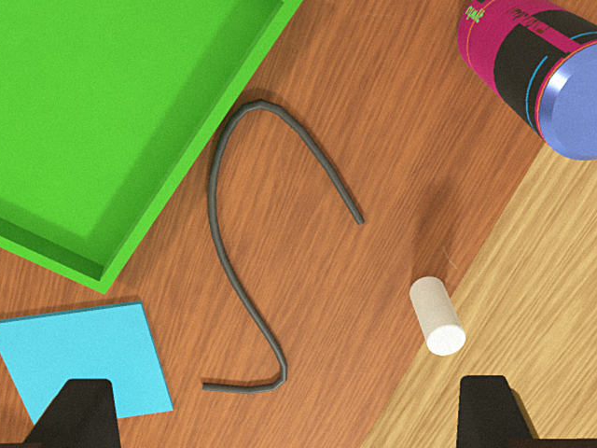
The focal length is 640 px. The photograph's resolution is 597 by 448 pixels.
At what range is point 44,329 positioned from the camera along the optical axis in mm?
461

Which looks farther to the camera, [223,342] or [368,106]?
[223,342]

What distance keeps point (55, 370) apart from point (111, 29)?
256mm

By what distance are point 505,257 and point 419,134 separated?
1130 mm

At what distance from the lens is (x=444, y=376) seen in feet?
5.36

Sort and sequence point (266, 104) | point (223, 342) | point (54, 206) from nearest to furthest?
1. point (266, 104)
2. point (54, 206)
3. point (223, 342)

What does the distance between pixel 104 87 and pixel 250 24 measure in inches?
3.63

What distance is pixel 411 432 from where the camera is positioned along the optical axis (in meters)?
1.73

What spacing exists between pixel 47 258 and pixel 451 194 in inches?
10.48

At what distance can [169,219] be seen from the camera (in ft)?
1.41

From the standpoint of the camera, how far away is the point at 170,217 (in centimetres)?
42.7

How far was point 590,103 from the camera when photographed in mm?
260

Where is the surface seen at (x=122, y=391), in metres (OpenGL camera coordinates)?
(-0.133, -0.127, -0.495)

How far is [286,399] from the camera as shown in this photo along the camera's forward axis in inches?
20.40

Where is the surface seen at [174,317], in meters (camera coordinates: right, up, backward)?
(-0.089, -0.068, -0.469)

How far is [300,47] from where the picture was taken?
1.233ft

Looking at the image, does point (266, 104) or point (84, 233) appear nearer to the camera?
point (266, 104)
